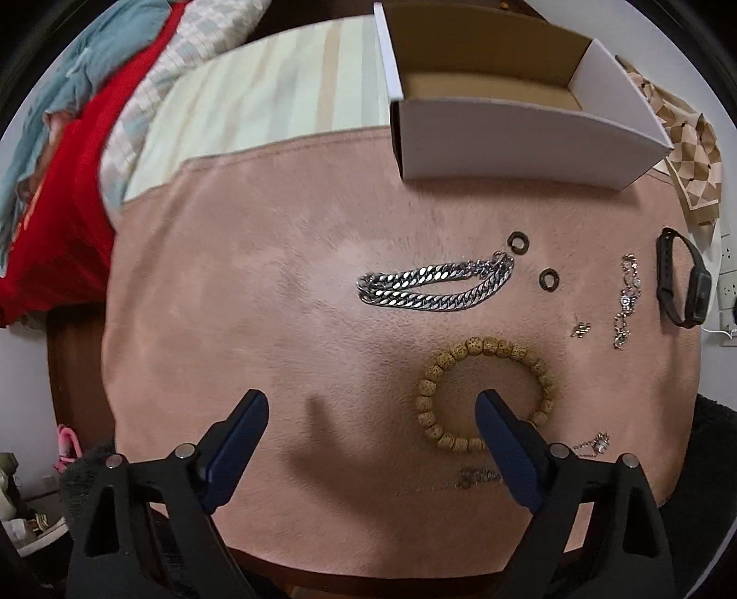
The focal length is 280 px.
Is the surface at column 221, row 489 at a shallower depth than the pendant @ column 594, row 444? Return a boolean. True
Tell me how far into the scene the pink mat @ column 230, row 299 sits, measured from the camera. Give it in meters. I'd estimate 0.170 m.
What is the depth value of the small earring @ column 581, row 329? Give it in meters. Roughly 0.141 m.
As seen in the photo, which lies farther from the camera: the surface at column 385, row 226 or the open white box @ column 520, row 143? The surface at column 385, row 226 is deeper.
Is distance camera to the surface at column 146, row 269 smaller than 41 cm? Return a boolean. True
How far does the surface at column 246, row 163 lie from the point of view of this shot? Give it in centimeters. About 17.9 cm from the camera.
